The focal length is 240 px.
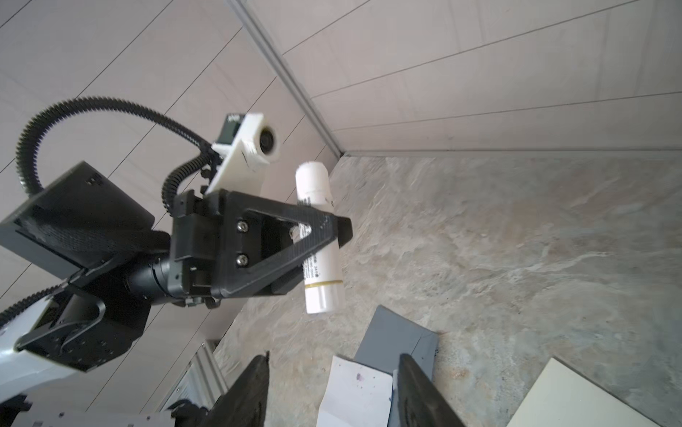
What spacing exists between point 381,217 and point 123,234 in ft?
1.65

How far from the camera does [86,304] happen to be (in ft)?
0.57

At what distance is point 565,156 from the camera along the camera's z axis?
0.46 meters

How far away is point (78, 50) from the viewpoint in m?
0.48

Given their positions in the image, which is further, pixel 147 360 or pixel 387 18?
pixel 147 360

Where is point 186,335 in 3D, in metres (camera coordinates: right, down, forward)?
(-0.457, 0.335, 0.670)

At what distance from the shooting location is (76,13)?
471mm

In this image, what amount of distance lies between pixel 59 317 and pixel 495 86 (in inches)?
25.31

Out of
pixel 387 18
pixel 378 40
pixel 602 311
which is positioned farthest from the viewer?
pixel 378 40

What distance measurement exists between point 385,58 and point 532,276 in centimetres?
47.0

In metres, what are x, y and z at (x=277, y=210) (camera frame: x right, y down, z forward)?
(-0.042, -0.001, 0.155)

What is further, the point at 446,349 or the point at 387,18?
the point at 387,18

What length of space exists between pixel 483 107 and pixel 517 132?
0.08m

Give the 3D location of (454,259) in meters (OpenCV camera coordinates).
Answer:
(0.203, 0.081, 0.449)

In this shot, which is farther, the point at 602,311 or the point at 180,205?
the point at 602,311

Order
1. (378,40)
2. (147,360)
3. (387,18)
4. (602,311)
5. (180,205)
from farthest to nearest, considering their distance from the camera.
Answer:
(147,360), (378,40), (387,18), (602,311), (180,205)

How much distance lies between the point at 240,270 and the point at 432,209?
471mm

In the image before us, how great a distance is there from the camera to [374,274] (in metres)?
0.52

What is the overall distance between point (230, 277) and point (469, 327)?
37.4 centimetres

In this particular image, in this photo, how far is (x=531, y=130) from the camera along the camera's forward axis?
1.609 ft

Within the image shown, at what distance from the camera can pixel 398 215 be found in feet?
1.90

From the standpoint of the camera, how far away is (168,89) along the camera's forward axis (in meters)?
0.58

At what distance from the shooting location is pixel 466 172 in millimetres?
545
